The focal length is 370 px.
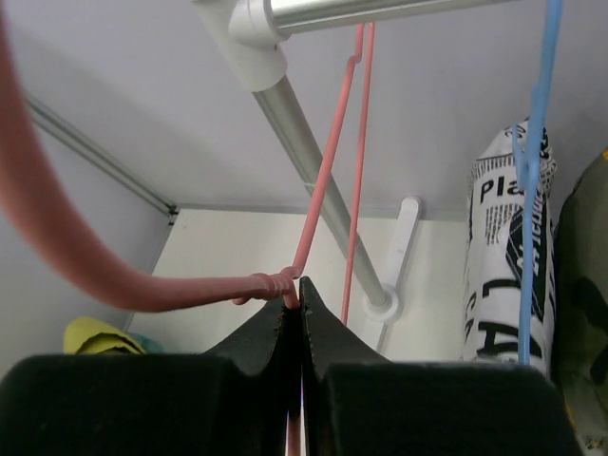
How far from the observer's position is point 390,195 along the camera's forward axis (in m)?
0.63

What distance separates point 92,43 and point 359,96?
0.35 meters

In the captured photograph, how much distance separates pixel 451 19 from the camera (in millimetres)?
331

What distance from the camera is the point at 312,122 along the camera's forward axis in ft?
1.67

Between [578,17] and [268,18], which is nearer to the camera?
[268,18]

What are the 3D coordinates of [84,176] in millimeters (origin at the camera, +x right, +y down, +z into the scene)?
(-444, -111, 745)

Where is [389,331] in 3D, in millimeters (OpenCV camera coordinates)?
(128, 150, 559)

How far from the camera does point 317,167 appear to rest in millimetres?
243

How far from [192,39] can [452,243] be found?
0.46 meters

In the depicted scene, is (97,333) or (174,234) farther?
(174,234)

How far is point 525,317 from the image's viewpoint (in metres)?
0.24

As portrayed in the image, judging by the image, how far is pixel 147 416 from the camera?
0.03m

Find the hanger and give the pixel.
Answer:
(328, 161)

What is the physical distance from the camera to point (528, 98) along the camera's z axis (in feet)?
1.24

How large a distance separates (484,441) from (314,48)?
16.84 inches

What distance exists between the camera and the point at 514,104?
390 millimetres

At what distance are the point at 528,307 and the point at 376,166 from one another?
1.168 ft

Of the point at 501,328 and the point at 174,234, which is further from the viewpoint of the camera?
the point at 174,234
